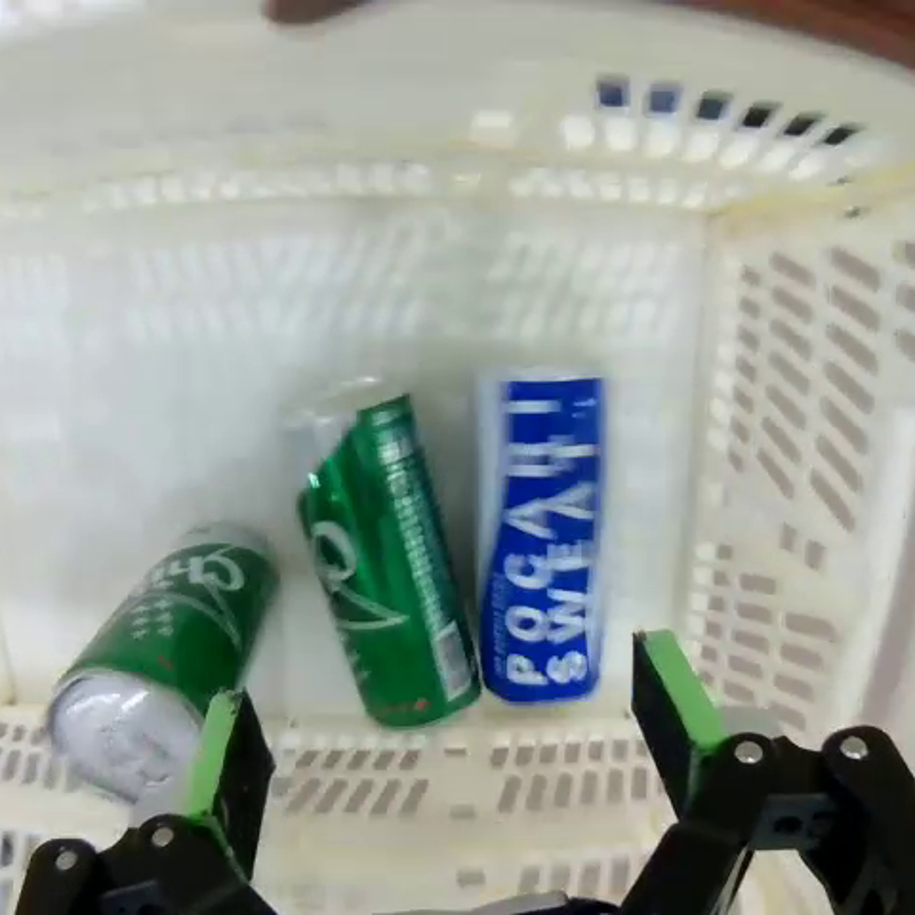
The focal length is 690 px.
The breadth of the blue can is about 4.0 cm.
